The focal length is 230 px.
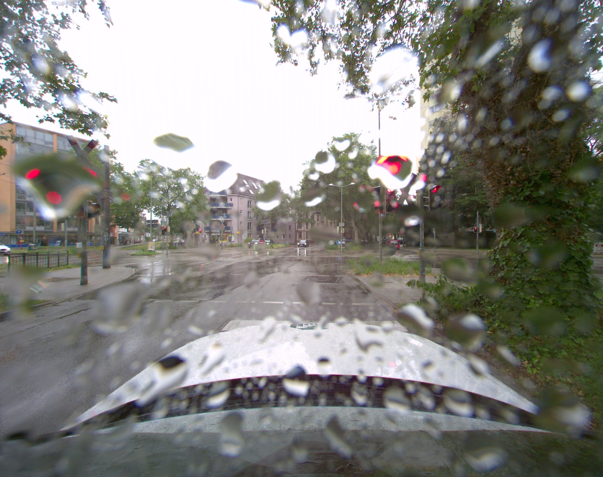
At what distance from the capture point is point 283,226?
224 ft

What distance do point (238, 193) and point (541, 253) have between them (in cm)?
5150

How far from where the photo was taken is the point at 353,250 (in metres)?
27.3

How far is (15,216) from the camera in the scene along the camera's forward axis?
41.5 m

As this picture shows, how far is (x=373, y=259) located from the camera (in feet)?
38.7

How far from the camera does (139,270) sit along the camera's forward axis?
38.8ft

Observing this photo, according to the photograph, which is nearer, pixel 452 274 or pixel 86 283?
pixel 452 274

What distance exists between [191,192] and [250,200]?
21.9 meters

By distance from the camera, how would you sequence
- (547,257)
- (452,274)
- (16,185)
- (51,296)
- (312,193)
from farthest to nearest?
(16,185) → (312,193) → (547,257) → (51,296) → (452,274)

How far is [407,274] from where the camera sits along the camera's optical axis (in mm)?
9063

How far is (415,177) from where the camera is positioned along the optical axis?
7033 mm

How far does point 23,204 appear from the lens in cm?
4310

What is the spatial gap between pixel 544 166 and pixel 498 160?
30.5 metres

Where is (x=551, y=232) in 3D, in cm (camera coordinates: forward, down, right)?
(3294, -72, 3594)

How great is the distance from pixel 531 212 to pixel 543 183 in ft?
16.9

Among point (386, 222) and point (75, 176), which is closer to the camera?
point (386, 222)

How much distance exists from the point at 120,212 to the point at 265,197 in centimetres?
4868

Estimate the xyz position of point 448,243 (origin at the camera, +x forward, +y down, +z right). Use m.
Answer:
(6.64, 0.19, 4.20)

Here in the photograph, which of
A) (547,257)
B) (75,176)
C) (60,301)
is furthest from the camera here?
(547,257)

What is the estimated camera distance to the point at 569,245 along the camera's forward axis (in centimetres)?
2154

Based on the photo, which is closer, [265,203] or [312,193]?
[312,193]

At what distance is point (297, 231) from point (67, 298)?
2431 inches

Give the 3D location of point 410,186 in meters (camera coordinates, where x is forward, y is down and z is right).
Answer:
(7.03, -1.54, 3.25)
